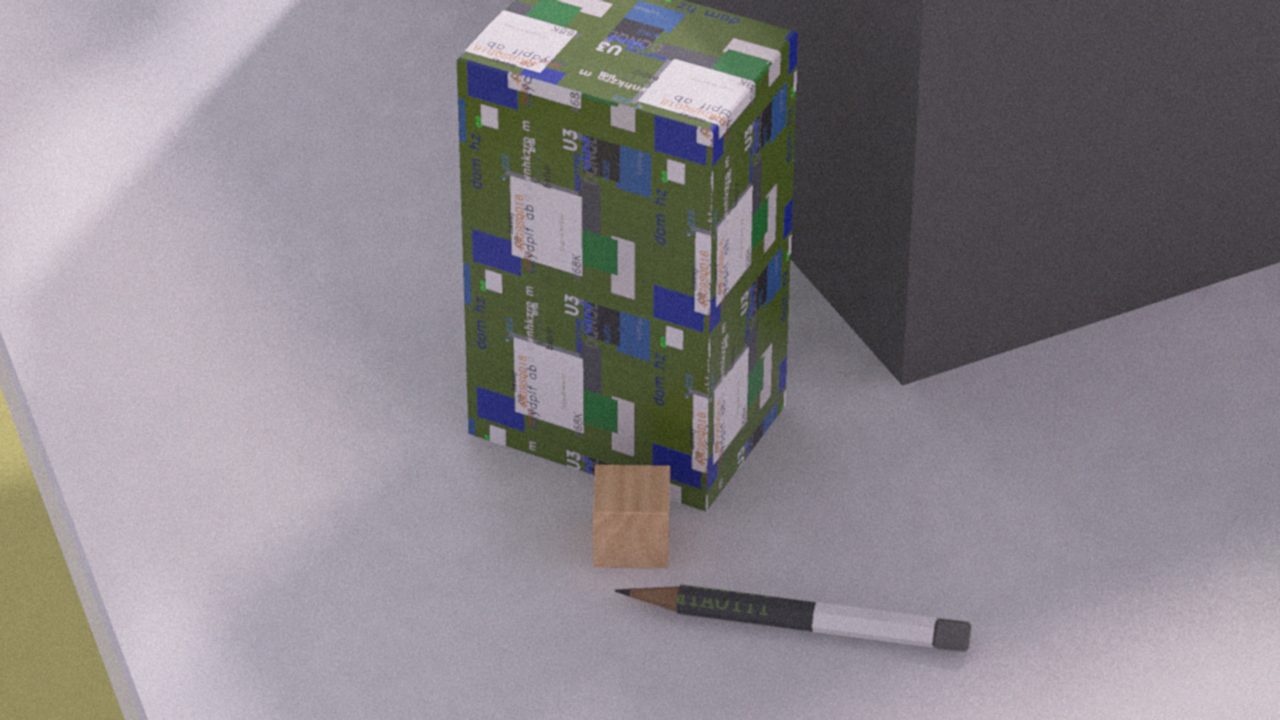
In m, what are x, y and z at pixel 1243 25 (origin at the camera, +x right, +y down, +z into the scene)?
(0.210, -0.116, 1.391)

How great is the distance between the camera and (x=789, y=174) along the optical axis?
52.74 inches

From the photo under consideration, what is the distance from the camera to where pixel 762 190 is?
1320 millimetres

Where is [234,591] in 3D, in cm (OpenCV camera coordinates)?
(-13.5, 7.7, 133.0)

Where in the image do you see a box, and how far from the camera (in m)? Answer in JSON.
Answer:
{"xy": [627, 234], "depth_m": 1.304}

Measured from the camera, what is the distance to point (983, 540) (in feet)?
4.43

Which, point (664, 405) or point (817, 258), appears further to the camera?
point (817, 258)

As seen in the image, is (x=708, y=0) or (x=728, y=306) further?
(x=708, y=0)

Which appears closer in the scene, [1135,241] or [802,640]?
[802,640]

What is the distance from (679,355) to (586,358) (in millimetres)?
37

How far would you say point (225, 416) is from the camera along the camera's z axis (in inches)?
55.18

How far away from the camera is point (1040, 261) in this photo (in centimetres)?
141.2

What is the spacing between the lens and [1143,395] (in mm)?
1412

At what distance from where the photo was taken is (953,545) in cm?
134.9

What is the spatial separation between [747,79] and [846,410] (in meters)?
0.17

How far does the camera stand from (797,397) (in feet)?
4.63

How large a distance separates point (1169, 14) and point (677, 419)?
0.22m
